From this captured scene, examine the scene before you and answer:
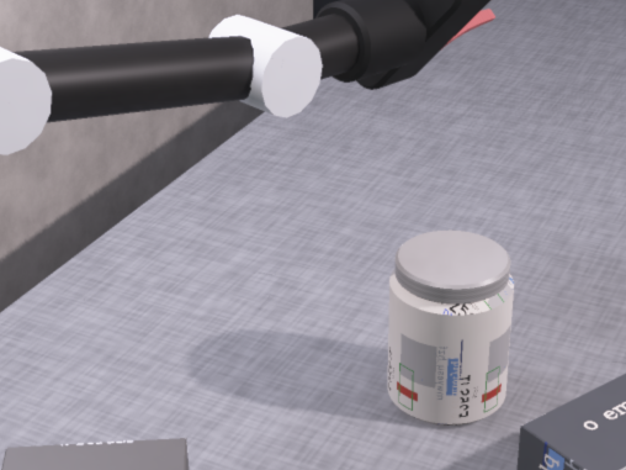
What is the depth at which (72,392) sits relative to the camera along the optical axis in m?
0.94

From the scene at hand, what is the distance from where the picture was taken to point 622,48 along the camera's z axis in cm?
153.4

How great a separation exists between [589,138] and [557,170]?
0.279 feet

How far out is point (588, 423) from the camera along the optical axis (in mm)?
780

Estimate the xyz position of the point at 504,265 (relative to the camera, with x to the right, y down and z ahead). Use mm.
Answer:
(128, 21, 867)

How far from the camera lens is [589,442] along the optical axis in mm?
765

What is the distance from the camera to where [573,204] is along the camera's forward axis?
3.907ft

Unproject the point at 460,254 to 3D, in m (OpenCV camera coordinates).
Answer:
(0.100, 0.013, 0.881)

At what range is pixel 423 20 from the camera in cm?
88.3

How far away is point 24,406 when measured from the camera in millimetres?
928

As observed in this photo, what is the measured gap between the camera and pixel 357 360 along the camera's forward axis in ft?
3.19

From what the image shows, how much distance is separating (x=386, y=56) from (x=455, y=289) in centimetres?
16.2

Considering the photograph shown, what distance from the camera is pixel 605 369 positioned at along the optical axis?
0.96 meters

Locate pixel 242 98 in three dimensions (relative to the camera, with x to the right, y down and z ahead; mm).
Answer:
(-44, -85, 800)
